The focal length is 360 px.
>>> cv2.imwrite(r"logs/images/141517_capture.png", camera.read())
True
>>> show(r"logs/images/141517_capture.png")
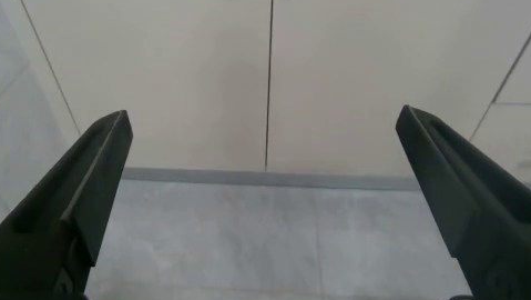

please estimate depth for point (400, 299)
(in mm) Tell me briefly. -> I'd estimate 743mm.
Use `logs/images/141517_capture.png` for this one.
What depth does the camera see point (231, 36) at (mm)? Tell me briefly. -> Roughly 572mm.
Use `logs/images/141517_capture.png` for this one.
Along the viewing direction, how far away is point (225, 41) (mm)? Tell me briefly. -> Looks like 578mm.
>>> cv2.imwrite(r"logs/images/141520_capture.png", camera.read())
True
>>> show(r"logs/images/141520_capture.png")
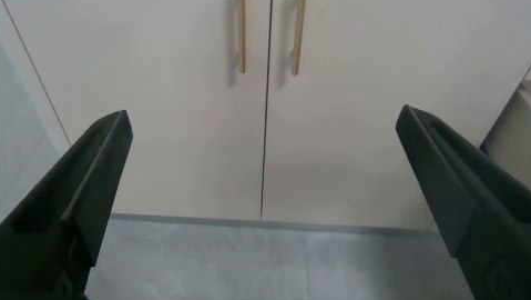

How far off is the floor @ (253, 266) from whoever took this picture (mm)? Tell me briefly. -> Maybe 927mm.
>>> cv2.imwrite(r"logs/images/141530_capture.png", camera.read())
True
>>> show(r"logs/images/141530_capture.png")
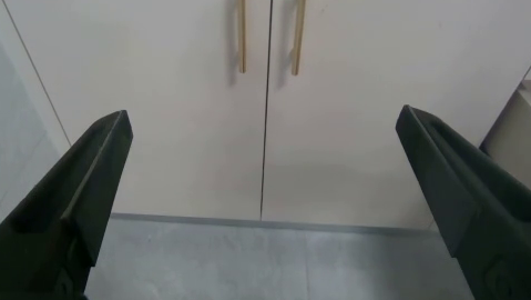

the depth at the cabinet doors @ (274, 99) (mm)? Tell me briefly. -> Around 615mm.
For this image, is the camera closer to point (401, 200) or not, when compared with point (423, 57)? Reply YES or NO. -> NO
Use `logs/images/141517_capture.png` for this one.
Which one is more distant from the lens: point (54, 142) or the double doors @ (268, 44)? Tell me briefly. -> My answer is point (54, 142).
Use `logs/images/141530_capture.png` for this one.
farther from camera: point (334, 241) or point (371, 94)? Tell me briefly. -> The farther one is point (334, 241).
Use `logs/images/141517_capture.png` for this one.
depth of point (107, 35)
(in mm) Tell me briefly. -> Maybe 564mm.
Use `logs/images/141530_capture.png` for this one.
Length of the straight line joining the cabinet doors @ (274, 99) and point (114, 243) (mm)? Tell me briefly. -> Somewhere around 617mm.
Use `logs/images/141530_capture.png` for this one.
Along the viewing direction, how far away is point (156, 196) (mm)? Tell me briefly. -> Roughly 817mm.
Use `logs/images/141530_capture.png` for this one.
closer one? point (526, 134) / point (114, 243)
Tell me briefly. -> Should be point (526, 134).
